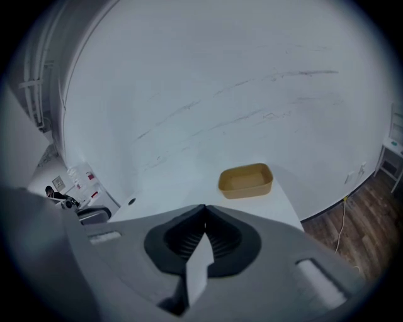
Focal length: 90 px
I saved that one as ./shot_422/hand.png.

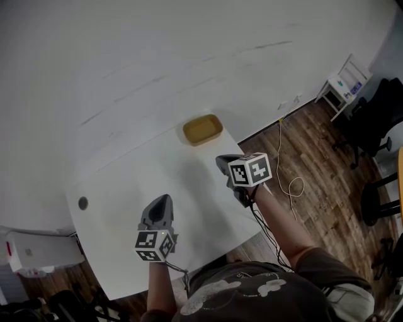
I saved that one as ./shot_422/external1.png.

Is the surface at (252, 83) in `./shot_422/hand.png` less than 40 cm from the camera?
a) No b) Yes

b

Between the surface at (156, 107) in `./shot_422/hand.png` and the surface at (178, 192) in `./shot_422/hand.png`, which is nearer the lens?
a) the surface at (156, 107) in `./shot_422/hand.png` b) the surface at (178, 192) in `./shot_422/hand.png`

a

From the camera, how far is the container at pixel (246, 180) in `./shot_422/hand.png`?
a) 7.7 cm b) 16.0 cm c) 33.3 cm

c

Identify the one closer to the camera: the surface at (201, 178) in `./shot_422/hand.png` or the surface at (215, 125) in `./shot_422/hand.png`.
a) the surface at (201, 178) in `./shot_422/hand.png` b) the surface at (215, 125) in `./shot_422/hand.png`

b

